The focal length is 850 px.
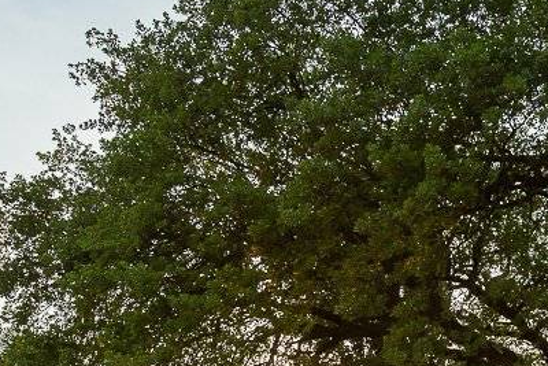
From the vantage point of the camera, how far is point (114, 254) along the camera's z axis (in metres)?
17.2

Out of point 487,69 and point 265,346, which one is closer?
point 487,69

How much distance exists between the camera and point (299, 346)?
2091 cm

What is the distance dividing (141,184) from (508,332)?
8.77 meters

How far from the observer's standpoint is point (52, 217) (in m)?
20.7

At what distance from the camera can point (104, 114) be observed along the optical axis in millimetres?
22162

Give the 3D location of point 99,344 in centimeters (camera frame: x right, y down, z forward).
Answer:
(-342, 321, 1728)

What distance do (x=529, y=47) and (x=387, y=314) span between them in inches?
270

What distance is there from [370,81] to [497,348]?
7275mm

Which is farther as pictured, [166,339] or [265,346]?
[265,346]

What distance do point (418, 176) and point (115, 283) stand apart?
6.09 metres

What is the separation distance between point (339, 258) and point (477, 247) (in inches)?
122

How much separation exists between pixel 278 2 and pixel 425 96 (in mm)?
5102

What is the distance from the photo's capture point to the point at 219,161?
19351 mm

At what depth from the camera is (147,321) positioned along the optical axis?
16.7 metres

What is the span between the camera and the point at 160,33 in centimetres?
2054

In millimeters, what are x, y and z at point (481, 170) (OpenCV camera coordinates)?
(3676, -240, 14875)

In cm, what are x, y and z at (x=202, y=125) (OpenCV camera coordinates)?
(-148, -120, 1868)

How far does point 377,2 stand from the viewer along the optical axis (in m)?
19.0

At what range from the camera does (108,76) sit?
73.4 feet
